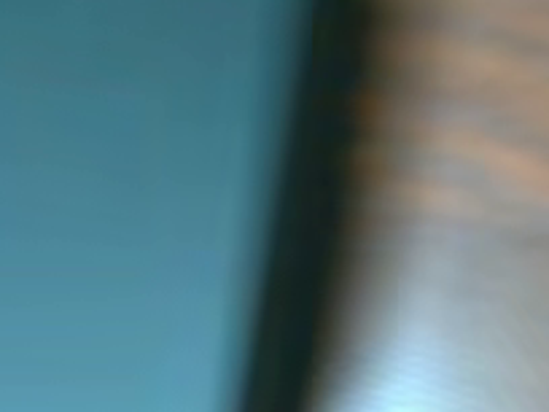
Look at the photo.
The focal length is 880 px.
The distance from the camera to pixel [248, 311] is 21.0 cm.
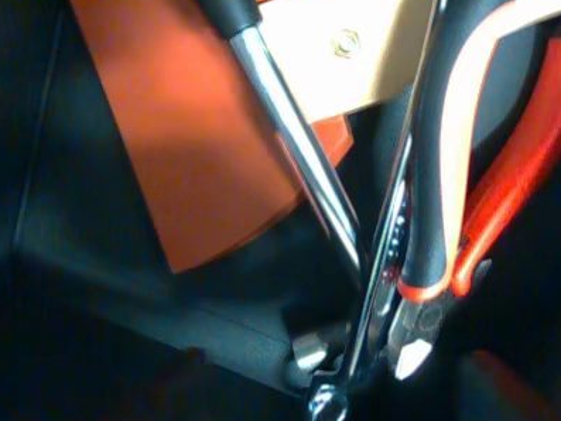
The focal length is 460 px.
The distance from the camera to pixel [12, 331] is 16.1 cm.
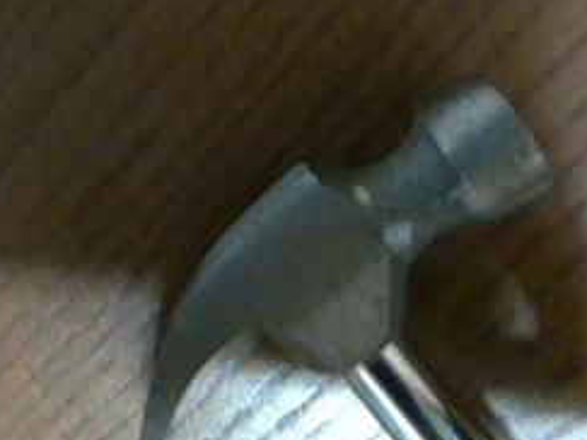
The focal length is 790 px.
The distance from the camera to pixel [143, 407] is 11.5 cm.
